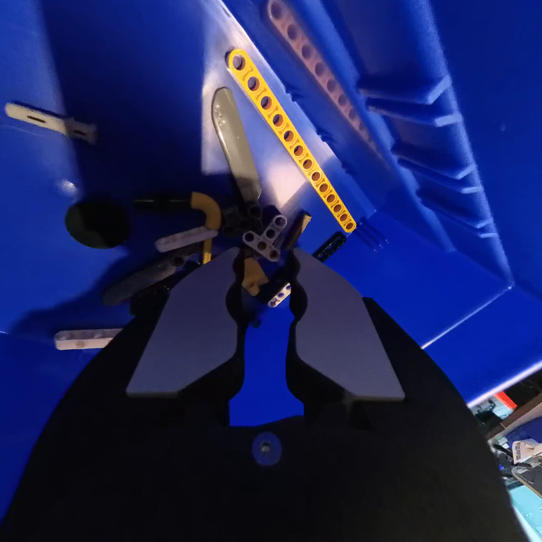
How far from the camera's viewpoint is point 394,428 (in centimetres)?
5.8

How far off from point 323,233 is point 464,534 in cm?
13.4

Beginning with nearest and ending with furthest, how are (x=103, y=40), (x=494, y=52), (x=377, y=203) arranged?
(x=494, y=52) < (x=103, y=40) < (x=377, y=203)

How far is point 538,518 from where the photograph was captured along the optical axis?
3.601 meters

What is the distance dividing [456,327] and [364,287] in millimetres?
45

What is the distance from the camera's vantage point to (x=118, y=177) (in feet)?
0.355

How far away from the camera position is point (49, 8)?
0.249 feet

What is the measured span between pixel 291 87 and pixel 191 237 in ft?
0.253

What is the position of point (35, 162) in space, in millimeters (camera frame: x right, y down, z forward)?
(-90, -41, 97)

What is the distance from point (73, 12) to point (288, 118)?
0.075m

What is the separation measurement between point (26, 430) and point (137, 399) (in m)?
0.109

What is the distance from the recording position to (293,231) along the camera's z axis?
14.9 cm

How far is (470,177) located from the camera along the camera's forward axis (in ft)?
0.210

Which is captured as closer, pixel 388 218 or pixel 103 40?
pixel 103 40

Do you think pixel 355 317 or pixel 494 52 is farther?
pixel 355 317

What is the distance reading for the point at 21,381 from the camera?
0.424 feet

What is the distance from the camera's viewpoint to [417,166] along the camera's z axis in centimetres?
7.8

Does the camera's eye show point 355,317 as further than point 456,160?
Yes

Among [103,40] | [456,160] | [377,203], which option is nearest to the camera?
[456,160]

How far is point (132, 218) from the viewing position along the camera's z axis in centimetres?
12.1

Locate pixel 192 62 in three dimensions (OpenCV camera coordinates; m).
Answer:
(-0.028, -0.075, 0.093)

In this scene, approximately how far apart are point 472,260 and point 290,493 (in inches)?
4.59

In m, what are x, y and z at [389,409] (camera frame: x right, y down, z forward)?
(0.028, 0.033, 0.062)
